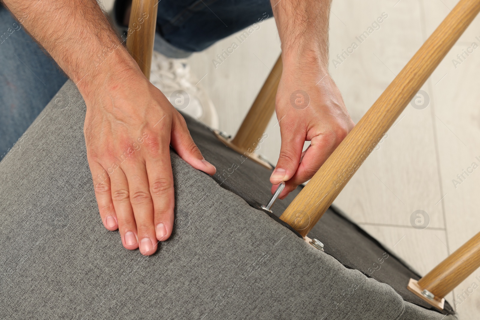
- I'd like the distance from the camera to the wooden furniture leg @ (256, 119). (Unit: millimeters) Tell me briefly.
- Roughly 664 mm from the viewpoint.
- Who's closer to the camera, the white sneaker @ (182, 88) or point (447, 27)? Tell me briefly.
- Looks like point (447, 27).
- How far from the camera would you say point (213, 233) is (millimeters)? Tell me briefly.
- The depth is 411 mm.
- Let me know the depth of point (443, 141). (Unit: millimeters) Tell me briefly.
- Somewhere near 975 mm.
- Can you tell how far point (110, 36) is from the camera (millimeters)? Tell me briefly.
- It's roughly 504 mm from the lens.
- How far off is the wooden furniture leg @ (256, 119) from the white sneaker @ (182, 88) (millimeters)? Tell me briefly.
- roughly 310 mm
- If you stretched a string from point (443, 141) straight to point (447, 27), how long would it be (millimeters)? Tell me briefly.
- ~638 mm
